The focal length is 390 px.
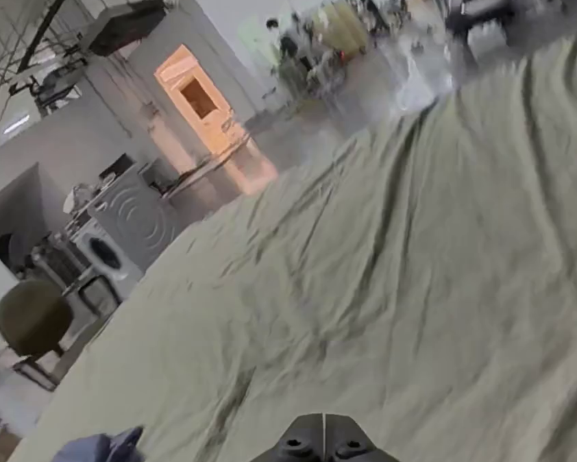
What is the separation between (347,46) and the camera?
6.766 meters

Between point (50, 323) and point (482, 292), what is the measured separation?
77.65 inches

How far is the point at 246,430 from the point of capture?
42.8cm

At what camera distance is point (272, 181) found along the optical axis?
1288 millimetres

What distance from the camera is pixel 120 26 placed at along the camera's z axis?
6.205 m

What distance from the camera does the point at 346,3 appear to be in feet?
20.932

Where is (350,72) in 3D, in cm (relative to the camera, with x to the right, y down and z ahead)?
(100.2, -268.2, 617.1)

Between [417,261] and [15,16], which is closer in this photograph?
[417,261]

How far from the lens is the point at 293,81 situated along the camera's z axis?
6.838m

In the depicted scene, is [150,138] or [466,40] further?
[150,138]

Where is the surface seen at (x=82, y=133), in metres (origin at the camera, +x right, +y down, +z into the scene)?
(-4.263, -2.036, 7.235)

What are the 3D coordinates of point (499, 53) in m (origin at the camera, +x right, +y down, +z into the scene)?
(1.672, -1.473, 2.652)

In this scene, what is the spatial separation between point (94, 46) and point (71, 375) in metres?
7.195

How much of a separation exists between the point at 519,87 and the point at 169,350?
3.024ft

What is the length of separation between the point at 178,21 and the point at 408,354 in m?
8.178

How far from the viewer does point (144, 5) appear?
645.3 cm

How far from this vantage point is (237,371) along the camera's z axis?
0.535 meters

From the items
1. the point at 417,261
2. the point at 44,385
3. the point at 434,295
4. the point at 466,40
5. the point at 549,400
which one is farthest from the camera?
the point at 466,40

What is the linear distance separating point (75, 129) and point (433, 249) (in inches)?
329.85

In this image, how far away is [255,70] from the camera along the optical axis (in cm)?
708.9

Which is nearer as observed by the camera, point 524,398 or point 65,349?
point 524,398

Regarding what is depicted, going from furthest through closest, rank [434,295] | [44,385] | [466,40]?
[466,40] → [44,385] → [434,295]

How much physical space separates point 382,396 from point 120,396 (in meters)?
0.592
